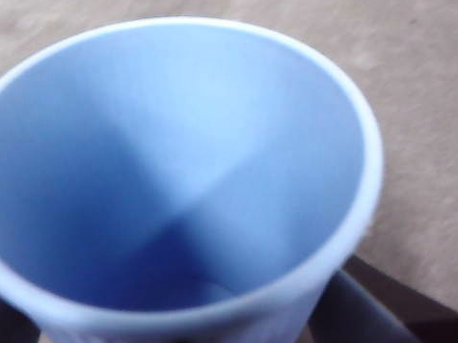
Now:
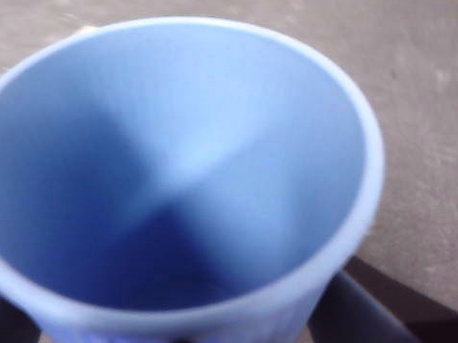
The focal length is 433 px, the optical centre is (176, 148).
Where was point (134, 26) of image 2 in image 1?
moved
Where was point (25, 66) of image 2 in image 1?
moved
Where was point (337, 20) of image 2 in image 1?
out of view
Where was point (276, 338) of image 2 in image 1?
on the gripper
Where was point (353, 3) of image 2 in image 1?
out of view
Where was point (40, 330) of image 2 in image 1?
on the gripper
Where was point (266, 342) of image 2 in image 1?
on the gripper
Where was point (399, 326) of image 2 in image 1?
on the gripper
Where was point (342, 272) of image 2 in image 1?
on the gripper
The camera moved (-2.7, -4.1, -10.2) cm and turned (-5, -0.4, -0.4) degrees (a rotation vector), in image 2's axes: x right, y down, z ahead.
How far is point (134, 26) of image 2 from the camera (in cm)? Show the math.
Same point in image 1: it moved, so can't triangulate
Estimated depth: about 11.0 cm
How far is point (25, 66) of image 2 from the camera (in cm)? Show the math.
Same point in image 1: it moved, so can't triangulate
Estimated depth: about 10.0 cm
